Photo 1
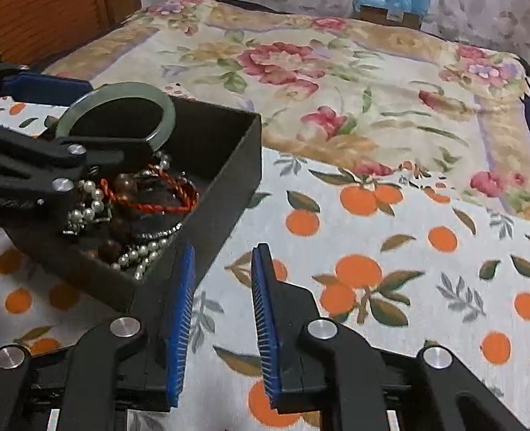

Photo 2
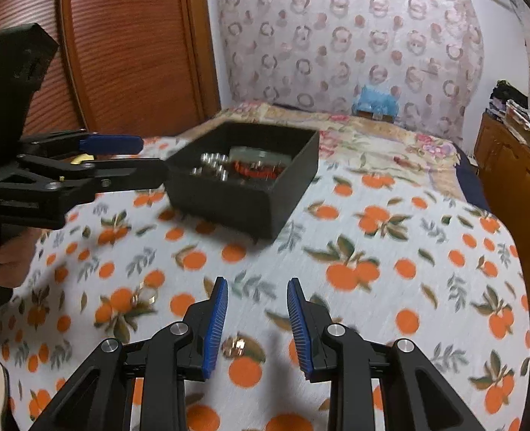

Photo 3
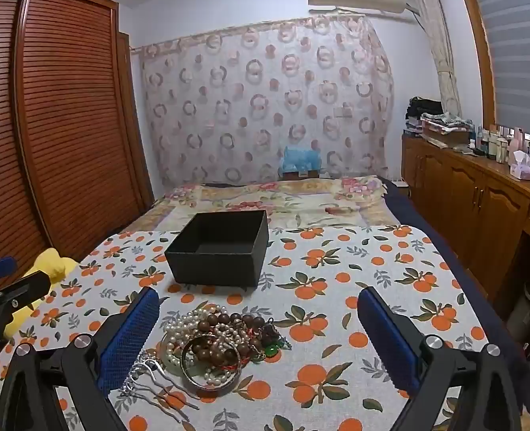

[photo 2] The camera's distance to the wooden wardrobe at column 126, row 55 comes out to 71.3 centimetres.
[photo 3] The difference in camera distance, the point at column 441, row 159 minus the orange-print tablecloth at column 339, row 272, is 101.6 centimetres.
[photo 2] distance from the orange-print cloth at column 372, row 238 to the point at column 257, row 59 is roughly 217.2 centimetres
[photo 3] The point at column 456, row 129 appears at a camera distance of 120.0 centimetres.
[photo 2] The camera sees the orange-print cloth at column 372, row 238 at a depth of 19.6 centimetres.
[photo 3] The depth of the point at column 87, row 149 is 94.0 centimetres.
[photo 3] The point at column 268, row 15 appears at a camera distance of 164.0 centimetres.
